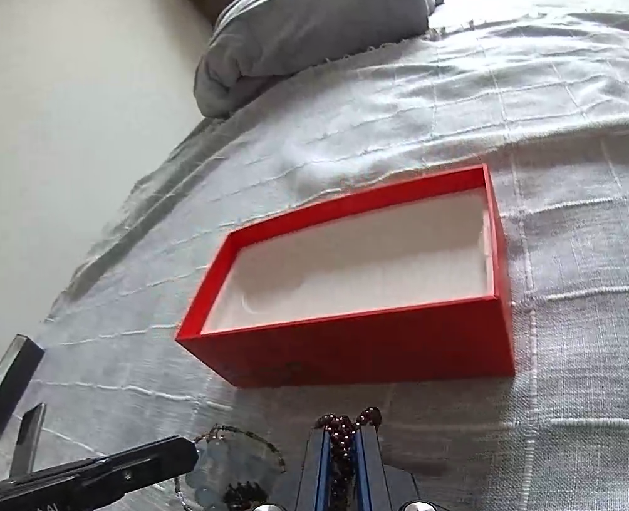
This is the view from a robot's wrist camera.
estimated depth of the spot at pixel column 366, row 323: 15.4 cm
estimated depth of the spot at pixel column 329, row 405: 19.6 cm
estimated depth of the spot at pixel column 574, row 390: 13.0 cm
